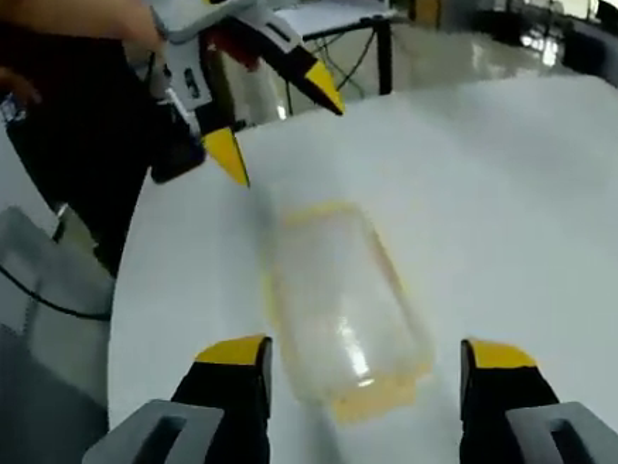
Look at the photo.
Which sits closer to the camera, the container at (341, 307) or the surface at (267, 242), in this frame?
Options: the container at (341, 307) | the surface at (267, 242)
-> the container at (341, 307)
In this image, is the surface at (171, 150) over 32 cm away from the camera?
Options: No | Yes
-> Yes
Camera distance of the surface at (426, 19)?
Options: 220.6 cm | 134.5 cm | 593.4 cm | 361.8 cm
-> 361.8 cm
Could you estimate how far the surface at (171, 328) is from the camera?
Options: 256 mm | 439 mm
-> 256 mm
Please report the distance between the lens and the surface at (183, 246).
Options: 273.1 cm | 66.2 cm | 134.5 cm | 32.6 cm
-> 32.6 cm
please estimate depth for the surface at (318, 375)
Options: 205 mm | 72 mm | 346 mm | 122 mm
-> 205 mm
